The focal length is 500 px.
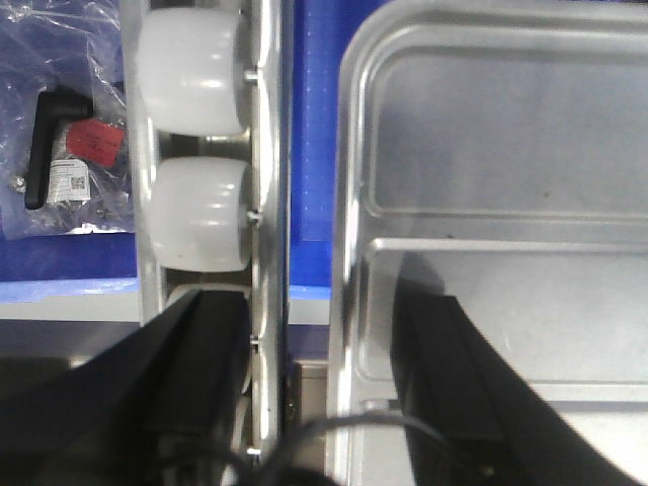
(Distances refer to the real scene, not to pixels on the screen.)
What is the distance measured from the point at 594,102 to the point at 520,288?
47mm

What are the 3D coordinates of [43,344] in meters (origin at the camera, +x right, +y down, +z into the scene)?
(-0.103, 0.048, 0.192)

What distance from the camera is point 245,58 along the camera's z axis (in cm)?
13.2

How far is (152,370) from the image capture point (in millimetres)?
81

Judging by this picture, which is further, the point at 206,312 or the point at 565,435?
the point at 206,312

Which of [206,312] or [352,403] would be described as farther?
[352,403]

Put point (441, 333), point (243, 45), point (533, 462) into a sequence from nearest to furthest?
point (533, 462)
point (441, 333)
point (243, 45)

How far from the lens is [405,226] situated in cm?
12.2

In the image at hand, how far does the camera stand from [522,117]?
0.117m

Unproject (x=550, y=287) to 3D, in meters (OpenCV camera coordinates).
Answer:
(0.059, 0.017, 0.126)

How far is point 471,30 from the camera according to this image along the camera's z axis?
0.112 meters

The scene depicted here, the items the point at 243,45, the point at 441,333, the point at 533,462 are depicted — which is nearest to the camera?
the point at 533,462

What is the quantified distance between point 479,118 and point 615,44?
0.033 meters

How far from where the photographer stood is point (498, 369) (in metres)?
0.088

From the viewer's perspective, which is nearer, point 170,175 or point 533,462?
point 533,462

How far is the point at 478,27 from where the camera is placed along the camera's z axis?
11.2cm

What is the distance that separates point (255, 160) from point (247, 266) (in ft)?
0.104

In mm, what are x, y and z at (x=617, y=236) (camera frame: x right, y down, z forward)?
(74, 4, 123)

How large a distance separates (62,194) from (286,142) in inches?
19.06

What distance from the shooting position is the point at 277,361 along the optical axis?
15.5 centimetres

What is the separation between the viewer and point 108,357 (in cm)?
8.2

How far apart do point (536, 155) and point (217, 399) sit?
0.089 meters

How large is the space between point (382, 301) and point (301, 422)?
63mm
